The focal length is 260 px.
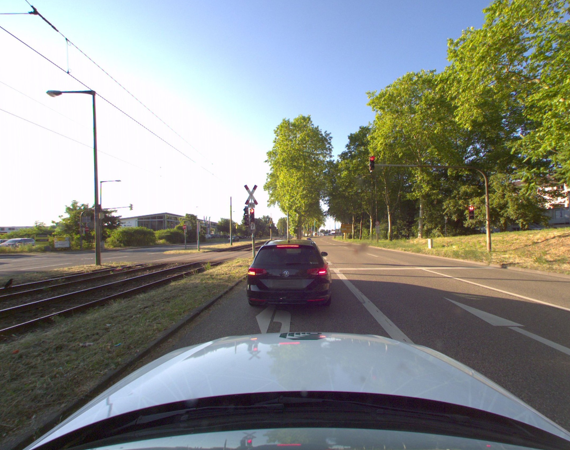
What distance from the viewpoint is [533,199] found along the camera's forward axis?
23.4 m

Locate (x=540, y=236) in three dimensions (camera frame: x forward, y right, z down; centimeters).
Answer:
(1436, 1499, 68)

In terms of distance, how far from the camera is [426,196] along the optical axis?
35.4m

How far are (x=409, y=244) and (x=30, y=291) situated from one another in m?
27.0

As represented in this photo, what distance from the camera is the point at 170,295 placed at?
6334mm

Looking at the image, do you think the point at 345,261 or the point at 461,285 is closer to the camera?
the point at 461,285

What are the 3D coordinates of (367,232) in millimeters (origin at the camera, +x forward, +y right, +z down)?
(71977, 23531, 2131)

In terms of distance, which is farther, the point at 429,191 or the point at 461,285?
the point at 429,191

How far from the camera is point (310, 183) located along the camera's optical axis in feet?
115

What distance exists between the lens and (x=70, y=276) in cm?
1201

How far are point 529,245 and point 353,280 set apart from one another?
1251 centimetres

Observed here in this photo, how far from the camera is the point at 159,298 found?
618 cm

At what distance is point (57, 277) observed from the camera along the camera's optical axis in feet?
37.7

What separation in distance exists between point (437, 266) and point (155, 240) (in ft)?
181

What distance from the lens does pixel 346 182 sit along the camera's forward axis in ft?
157

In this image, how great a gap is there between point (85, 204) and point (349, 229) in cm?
5353

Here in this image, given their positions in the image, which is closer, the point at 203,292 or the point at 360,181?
the point at 203,292

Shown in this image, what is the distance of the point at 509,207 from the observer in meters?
23.0

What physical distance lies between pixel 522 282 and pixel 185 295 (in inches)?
387

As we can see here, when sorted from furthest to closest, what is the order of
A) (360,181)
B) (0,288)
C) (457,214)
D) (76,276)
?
(360,181)
(457,214)
(76,276)
(0,288)

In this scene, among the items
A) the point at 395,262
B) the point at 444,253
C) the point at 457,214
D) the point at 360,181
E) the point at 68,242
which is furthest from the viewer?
the point at 360,181

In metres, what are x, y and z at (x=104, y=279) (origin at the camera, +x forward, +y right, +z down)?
(10.95, -7.38, 2.23)

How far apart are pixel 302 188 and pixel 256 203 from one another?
1949cm
